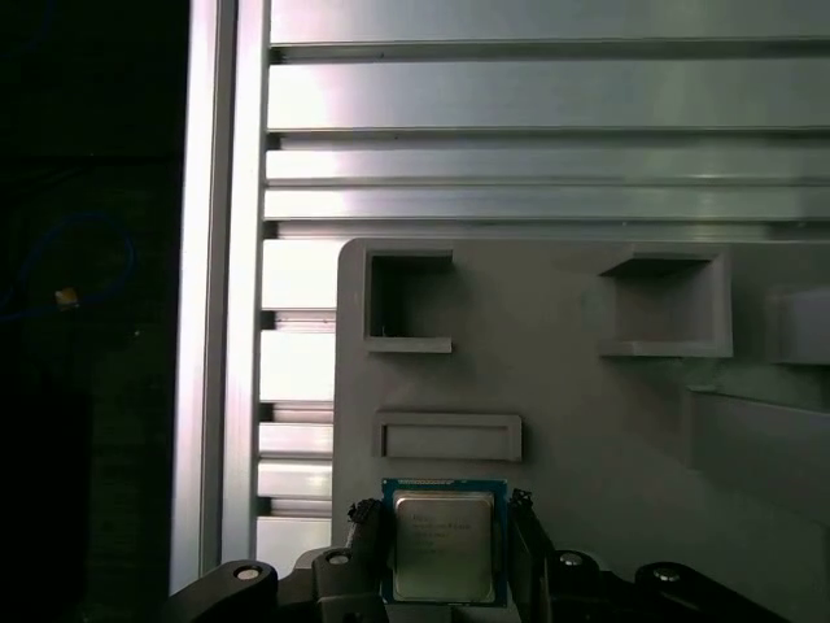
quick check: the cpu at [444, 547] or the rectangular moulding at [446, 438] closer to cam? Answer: The cpu.
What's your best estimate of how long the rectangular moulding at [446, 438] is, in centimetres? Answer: 5.6 cm.
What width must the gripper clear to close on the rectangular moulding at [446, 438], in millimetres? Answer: 19 mm.
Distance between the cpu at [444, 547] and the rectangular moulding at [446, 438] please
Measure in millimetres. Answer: 56 mm.
